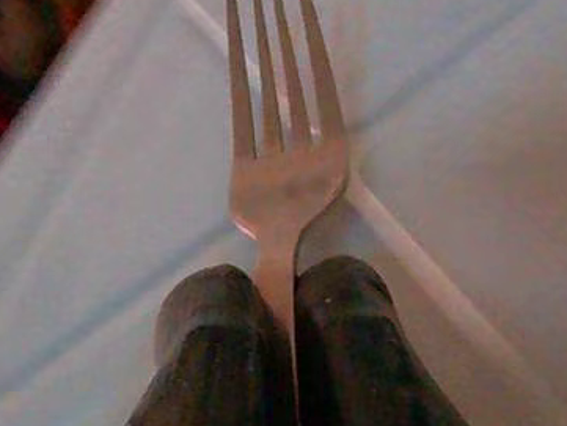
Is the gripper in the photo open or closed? Closed on an object
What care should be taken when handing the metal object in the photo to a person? Point the sharp ends away
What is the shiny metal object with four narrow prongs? The object is a fork.
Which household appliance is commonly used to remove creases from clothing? A clothes iron
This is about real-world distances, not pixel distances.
dist pixel 181,396 to pixel 253,109? A rough figure will do. Don't use digits. eight centimetres
What's the z-distance of the fork at pixel 280,140 from the camera? A rough figure will do. Don't use digits. thirteen centimetres
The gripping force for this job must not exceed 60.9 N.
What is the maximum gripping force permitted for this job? The maximum permitted gripping force is 60.9 N.
Depth check: which is nearer the camera, pixel 404,58 or pixel 399,279? pixel 399,279
